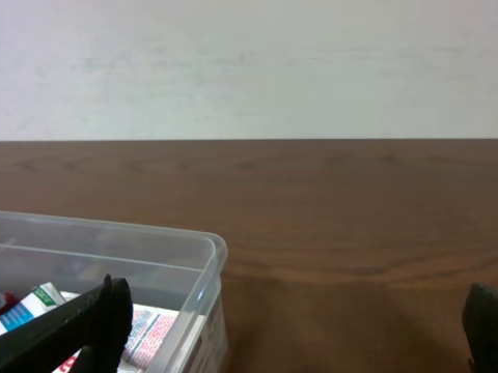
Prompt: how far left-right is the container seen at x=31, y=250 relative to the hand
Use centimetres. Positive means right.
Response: -21.8

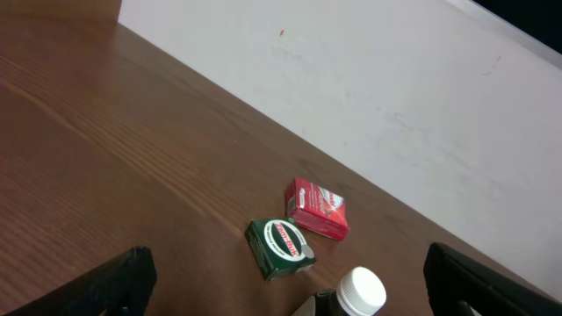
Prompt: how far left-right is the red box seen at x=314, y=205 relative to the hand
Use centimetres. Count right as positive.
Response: 4.1

